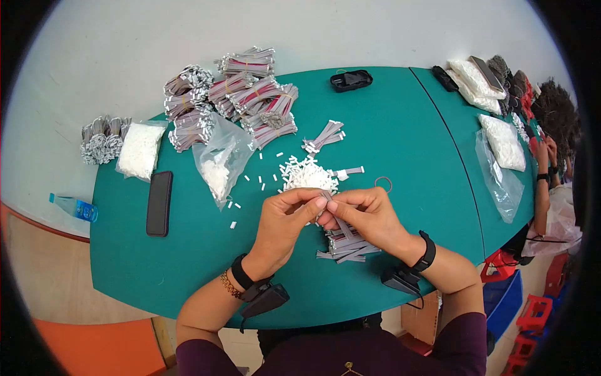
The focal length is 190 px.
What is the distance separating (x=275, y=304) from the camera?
211mm

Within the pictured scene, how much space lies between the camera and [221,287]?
0.238m

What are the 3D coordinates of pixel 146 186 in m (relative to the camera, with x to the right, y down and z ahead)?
(-0.387, 0.009, 0.399)

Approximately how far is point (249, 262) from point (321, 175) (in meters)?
0.206

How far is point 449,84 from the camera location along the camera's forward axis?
0.415m

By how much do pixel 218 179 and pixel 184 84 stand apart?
0.837 ft

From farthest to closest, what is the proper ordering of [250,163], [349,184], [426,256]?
1. [250,163]
2. [349,184]
3. [426,256]

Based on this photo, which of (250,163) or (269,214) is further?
(250,163)

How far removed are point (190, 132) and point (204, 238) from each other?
0.237 metres

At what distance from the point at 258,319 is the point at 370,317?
330 millimetres

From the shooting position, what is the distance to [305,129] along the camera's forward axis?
15.74 inches

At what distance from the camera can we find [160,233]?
1.170 feet

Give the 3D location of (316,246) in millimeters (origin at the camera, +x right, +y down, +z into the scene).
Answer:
(40, 110, 323)

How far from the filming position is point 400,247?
0.215 meters

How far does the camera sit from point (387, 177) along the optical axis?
0.350 metres

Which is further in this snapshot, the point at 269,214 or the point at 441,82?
the point at 441,82

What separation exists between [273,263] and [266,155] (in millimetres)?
232

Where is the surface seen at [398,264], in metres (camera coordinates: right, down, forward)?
(0.162, 0.126, 0.247)

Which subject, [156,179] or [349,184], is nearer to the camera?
[349,184]

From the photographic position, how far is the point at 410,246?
0.215 meters

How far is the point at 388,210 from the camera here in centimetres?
22.1

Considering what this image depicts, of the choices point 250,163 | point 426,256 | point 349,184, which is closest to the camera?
point 426,256

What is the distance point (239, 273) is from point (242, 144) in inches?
8.28
